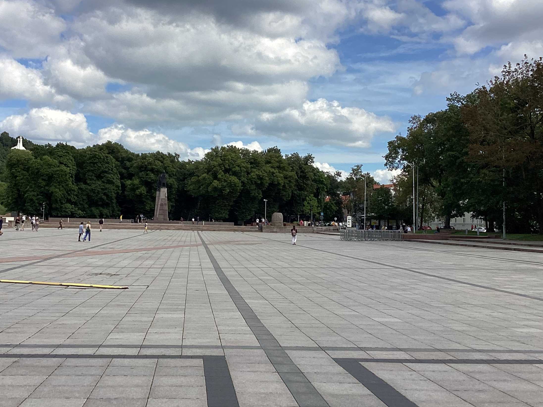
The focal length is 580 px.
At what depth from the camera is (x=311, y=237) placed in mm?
62411

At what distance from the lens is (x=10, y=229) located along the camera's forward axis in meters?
59.0

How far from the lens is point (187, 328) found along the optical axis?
9.01 m

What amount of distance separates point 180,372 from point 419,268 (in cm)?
1695

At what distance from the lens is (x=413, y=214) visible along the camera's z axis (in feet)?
253

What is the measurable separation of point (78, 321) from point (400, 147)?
64.1 m

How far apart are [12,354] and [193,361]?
2258 millimetres

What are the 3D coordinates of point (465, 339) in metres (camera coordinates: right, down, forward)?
(2.87, 2.02, 8.94)

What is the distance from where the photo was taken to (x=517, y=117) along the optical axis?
4994 centimetres

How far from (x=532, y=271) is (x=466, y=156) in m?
31.4

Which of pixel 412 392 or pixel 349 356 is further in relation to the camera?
pixel 349 356

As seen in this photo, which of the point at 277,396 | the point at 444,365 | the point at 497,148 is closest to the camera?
the point at 277,396

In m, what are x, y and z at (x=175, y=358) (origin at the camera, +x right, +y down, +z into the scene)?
(-1.16, 1.87, 7.08)

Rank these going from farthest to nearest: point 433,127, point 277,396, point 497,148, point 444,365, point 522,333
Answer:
1. point 433,127
2. point 497,148
3. point 522,333
4. point 444,365
5. point 277,396

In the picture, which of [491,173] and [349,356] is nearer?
[349,356]

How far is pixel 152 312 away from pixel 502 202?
4702 cm

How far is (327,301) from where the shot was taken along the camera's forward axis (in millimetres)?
12738

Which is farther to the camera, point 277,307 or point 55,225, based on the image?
point 55,225

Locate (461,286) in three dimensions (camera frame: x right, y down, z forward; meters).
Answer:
(5.15, 2.25, 16.27)

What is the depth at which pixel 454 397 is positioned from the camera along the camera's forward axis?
5.97m

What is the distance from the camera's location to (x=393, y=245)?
43190 millimetres

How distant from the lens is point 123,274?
57.2 feet

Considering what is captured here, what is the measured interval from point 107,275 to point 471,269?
44.5 ft
